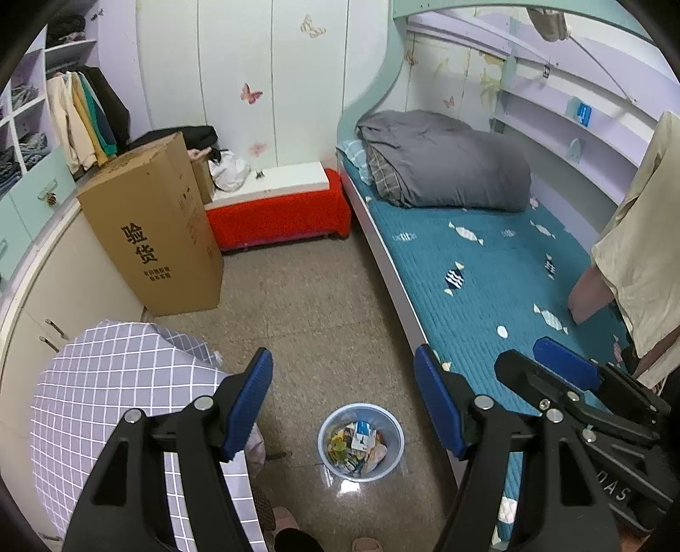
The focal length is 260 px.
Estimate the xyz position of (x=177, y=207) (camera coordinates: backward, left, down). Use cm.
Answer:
(-82.7, 63.9, -29.6)

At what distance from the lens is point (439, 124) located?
3.885 feet

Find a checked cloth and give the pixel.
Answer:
(111, 395)

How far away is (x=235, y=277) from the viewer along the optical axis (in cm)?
136.9

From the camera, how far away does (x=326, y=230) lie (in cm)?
147.1

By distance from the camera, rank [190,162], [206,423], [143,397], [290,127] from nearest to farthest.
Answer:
[206,423] < [143,397] < [190,162] < [290,127]

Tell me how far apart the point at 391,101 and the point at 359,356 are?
142.3cm

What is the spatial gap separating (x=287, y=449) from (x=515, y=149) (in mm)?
1693

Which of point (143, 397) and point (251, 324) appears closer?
point (143, 397)

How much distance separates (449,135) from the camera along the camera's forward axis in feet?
3.470

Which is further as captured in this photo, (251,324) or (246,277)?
(246,277)

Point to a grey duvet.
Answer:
(442, 166)

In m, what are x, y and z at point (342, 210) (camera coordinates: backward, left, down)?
(-1.393, 0.004, -0.402)

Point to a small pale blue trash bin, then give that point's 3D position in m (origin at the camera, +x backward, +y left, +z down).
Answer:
(361, 442), at (-0.749, -0.062, 0.524)

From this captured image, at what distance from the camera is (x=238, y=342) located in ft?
3.648

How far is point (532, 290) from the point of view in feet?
2.580

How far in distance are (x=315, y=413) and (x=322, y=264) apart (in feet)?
2.631

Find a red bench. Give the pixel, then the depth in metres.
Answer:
[276,212], 1.306 metres

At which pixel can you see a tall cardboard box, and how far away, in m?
(157, 229), 0.831 m

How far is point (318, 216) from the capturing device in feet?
4.553

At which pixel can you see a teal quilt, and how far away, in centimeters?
(489,272), 84.4 centimeters

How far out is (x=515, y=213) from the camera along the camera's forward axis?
3.695 feet

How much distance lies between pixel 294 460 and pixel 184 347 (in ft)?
2.037
